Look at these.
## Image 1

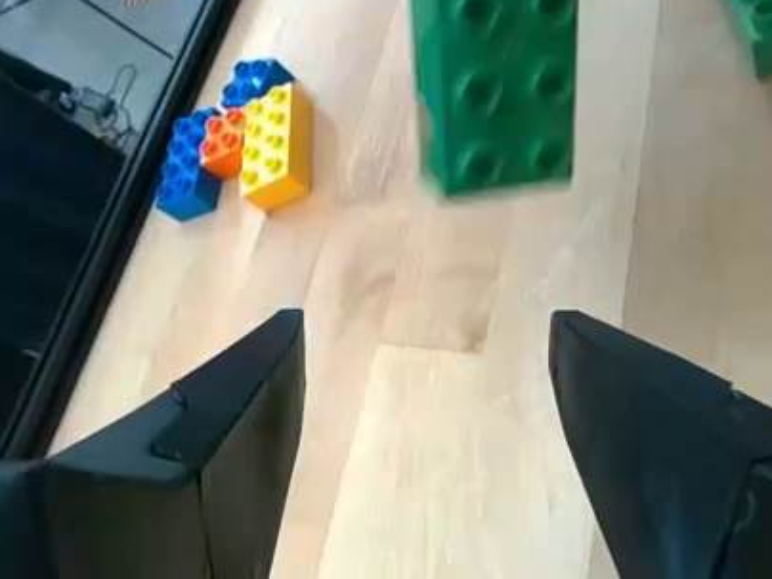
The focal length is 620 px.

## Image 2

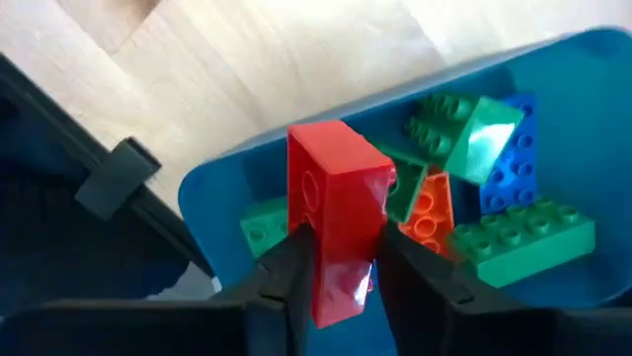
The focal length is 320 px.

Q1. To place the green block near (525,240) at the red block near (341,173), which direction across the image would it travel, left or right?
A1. left

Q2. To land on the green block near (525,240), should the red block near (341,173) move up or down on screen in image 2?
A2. down

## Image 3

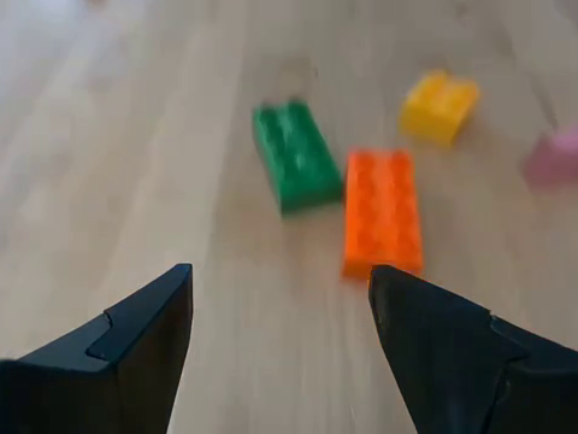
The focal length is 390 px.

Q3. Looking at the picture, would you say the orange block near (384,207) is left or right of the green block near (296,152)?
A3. right

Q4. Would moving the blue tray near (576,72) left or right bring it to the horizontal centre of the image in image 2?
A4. left

